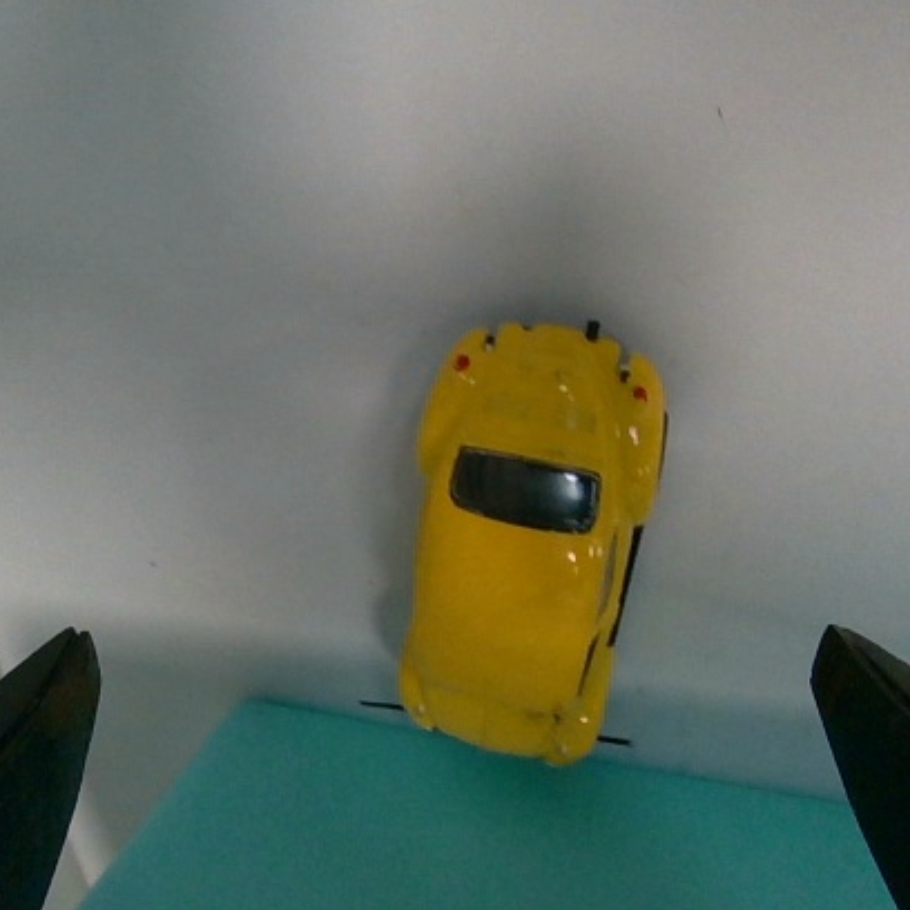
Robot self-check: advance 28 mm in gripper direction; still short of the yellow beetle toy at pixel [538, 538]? yes
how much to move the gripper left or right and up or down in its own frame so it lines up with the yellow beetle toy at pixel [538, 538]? Move 22 mm to the right and 21 mm down.
